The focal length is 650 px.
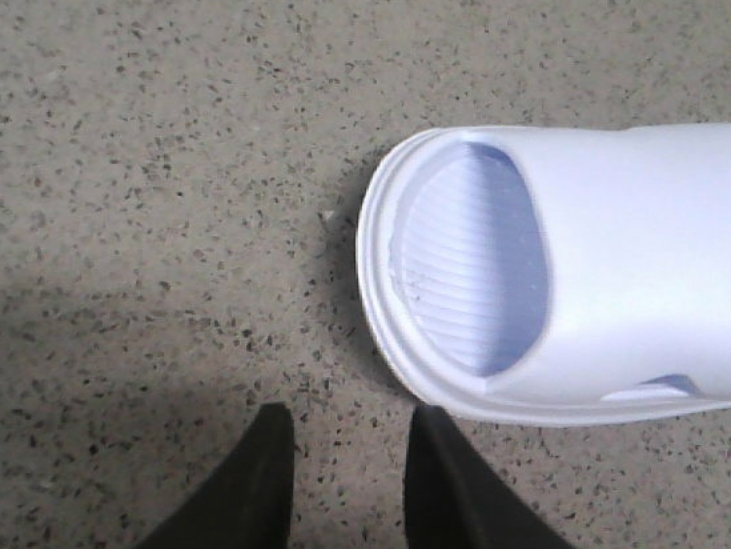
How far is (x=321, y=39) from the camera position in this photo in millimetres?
229

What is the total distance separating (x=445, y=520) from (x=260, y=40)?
7.00 inches

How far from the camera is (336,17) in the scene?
0.235 meters

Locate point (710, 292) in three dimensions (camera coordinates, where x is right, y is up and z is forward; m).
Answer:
(0.096, -0.005, 0.185)

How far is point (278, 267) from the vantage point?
0.639 ft

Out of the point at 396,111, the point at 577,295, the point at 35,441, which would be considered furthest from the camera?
the point at 396,111

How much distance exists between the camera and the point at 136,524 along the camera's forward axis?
0.159 meters

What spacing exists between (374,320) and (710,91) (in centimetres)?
22.6

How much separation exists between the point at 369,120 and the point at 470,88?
4.8 centimetres

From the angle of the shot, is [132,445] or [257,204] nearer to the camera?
[132,445]

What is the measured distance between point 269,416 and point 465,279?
3.67 inches

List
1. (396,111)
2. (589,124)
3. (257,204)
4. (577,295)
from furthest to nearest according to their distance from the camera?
1. (589,124)
2. (396,111)
3. (257,204)
4. (577,295)

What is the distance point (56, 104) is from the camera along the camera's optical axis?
0.608ft

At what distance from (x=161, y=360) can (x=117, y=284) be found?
0.93 inches

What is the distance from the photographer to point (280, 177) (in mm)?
205

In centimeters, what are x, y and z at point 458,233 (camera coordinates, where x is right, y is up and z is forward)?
(2.7, 1.2, 18.9)

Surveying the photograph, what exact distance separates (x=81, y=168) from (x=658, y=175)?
0.163 m

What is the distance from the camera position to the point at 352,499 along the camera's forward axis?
7.12 inches

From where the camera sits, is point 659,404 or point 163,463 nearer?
point 163,463

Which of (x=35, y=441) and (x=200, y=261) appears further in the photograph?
(x=200, y=261)

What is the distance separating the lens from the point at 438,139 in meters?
0.200

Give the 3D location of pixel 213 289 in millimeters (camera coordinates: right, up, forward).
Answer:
(-43, -4, 185)

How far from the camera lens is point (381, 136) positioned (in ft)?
0.738
